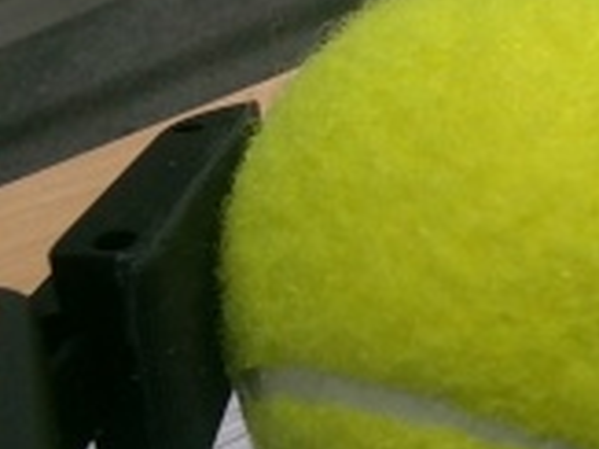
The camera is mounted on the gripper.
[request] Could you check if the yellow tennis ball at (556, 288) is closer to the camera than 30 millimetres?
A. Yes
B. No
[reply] B
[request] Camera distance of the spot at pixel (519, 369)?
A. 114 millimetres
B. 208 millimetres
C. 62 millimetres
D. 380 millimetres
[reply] C
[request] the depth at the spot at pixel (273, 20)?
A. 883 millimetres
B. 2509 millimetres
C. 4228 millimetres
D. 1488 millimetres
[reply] D
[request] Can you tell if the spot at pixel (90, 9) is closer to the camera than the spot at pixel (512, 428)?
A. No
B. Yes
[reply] A
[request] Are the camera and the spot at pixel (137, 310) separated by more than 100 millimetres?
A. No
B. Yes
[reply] A
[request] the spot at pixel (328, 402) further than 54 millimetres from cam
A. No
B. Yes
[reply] B
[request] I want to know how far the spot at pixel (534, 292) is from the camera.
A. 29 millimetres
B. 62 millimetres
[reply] B
